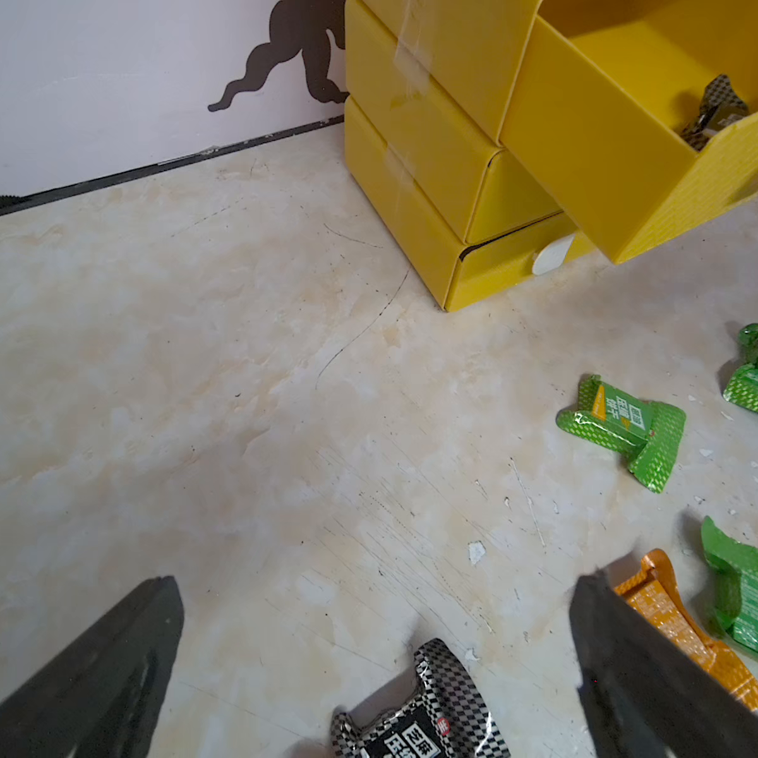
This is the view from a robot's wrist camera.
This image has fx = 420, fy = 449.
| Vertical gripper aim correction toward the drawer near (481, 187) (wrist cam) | up |
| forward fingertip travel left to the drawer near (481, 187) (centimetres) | 21.8 |
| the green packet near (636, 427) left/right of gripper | right |
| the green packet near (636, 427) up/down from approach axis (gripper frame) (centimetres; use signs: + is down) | 9.1 |
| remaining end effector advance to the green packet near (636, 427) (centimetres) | 19.2 |
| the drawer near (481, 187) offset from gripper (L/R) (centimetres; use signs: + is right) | 7.2 |
